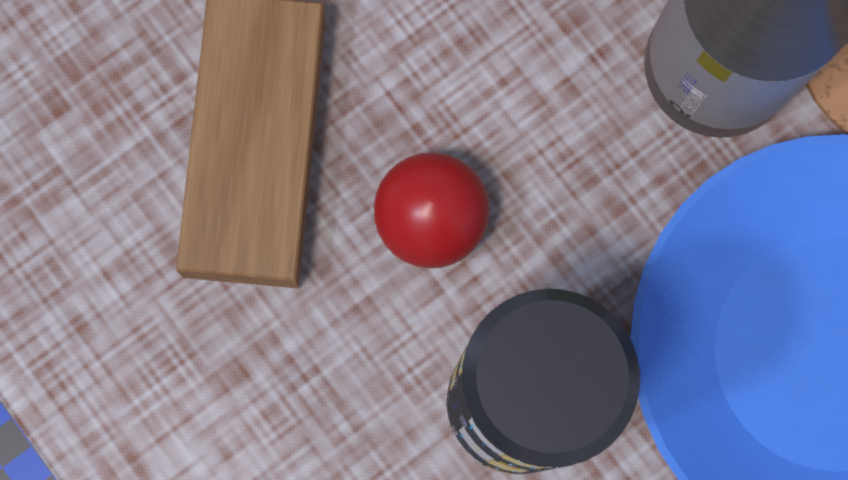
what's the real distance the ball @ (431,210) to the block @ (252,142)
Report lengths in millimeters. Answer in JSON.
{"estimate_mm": 74}
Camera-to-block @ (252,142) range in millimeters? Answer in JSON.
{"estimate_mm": 600}
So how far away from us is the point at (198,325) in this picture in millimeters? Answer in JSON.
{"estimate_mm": 612}
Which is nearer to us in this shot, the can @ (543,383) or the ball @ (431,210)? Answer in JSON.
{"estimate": "can"}
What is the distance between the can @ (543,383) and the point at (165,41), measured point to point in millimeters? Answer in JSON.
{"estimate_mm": 236}
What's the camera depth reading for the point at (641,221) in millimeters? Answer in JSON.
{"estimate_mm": 622}
